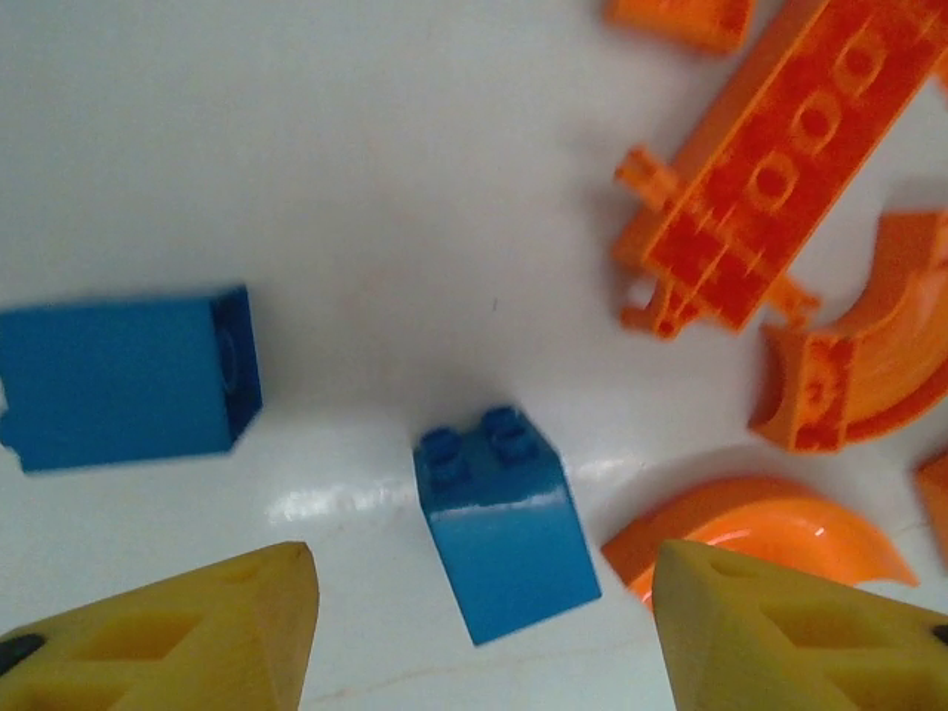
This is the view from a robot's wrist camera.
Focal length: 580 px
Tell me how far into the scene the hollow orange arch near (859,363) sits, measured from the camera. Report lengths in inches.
Measured from the camera, the hollow orange arch near (859,363) is 6.1 inches away.
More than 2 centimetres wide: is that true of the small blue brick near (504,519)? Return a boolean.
true
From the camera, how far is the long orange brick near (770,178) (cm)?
From the lens, the long orange brick near (770,178) is about 13.1 centimetres away.
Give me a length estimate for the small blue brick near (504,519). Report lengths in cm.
Based on the photo, the length of the small blue brick near (504,519) is estimated at 4.9 centimetres.
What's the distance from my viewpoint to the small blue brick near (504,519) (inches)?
The estimated depth of the small blue brick near (504,519) from the camera is 4.9 inches.
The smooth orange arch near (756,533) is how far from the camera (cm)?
From the viewpoint of this photo, the smooth orange arch near (756,533) is 15.8 centimetres away.
